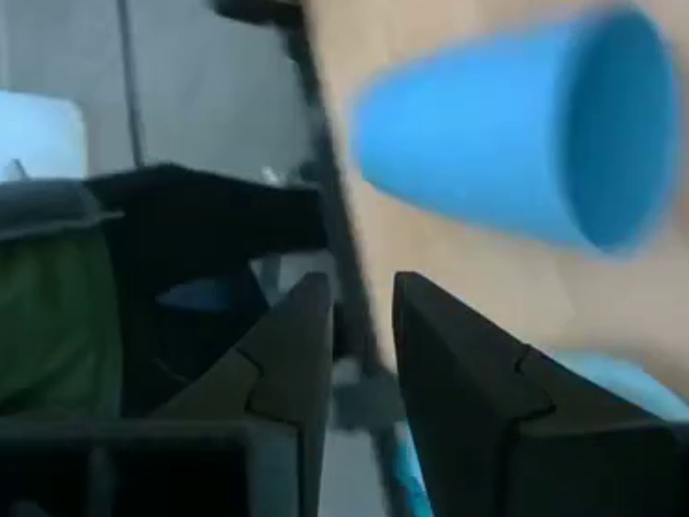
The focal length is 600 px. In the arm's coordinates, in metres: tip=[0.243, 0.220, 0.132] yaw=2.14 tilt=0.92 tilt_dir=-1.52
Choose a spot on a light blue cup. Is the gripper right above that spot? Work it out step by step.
Light blue cup: pixel (516, 133)
Where the gripper would land: (668, 259)
Gap right in the image ≈ -0.013 m
Gap up in the image ≈ 0.038 m
Image right, in the arm's axes = (cos(yaw), sin(yaw)) = (cos(2.14), sin(2.14)) = (-0.539, 0.842)
Image up, in the arm's axes = (-sin(yaw), cos(yaw)) = (-0.842, -0.539)
Move = gap right × image right + gap up × image up = -0.013 × (-0.539, 0.842) + 0.038 × (-0.842, -0.539) = (-0.025, -0.031) m
Goal = tip + move = (0.243, 0.220) + (-0.025, -0.031) = (0.218, 0.189) m
Length of the move = √((-0.025)² + (-0.031)²) = 0.040 m
Lined up (within 0.02 m)? 0.040 ≥ 0.02, so no
